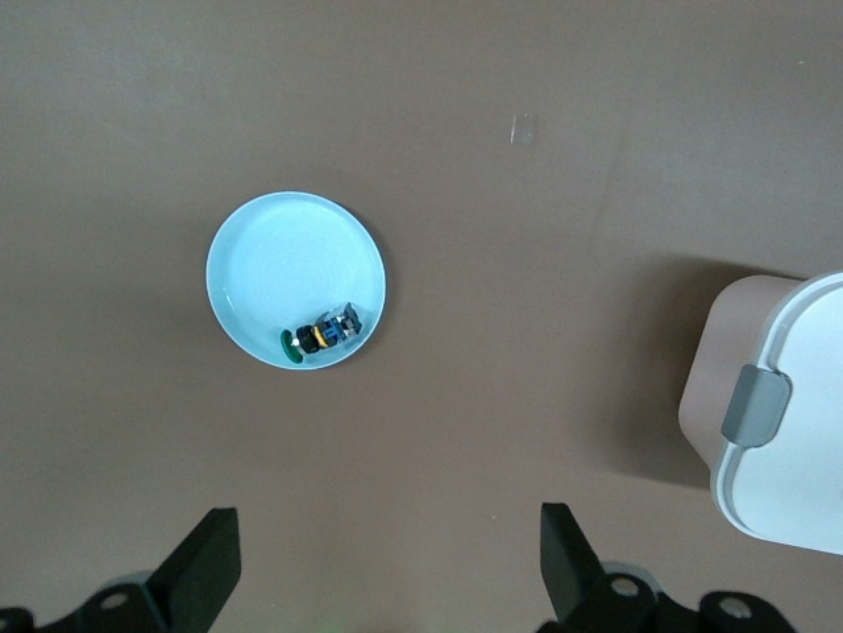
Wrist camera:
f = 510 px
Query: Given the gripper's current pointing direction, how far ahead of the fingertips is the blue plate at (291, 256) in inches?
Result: 15 inches.
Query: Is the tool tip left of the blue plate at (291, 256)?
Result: Nope.
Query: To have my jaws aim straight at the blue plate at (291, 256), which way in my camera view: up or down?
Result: Up.
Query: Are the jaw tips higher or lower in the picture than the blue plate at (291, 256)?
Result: Lower.
